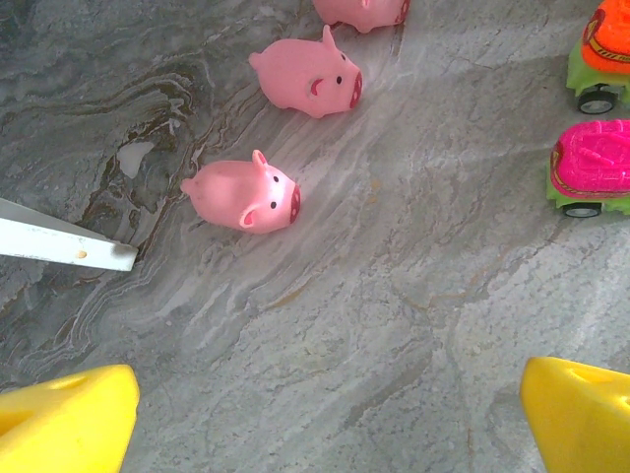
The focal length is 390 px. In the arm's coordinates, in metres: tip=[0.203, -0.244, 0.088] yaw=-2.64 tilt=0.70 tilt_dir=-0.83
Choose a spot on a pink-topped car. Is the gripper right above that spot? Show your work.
Pink-topped car: at (591, 168)
Where the gripper would land: (359, 358)
Error right in the picture ~ 0.083 m
Error up in the picture ~ 0.065 m
Picture right, in the arm's axes = (cos(yaw), sin(yaw)) = (cos(-2.64), sin(-2.64)) = (-0.877, -0.481)
Picture up, in the arm's axes = (-sin(yaw), cos(yaw)) = (0.481, -0.877)
Move = error right * picture right + error up * picture up = 0.083 * (-0.877, -0.481) + 0.065 * (0.481, -0.877) = (-0.042, -0.097) m
Target = tip + move = (0.203, -0.244) + (-0.042, -0.097) = (0.161, -0.341) m
Distance to move = sqrt((-0.042)**2 + (-0.097)**2) = 0.106 m
Lined up (within 0.02 m)? 0.106 >= 0.02, so no
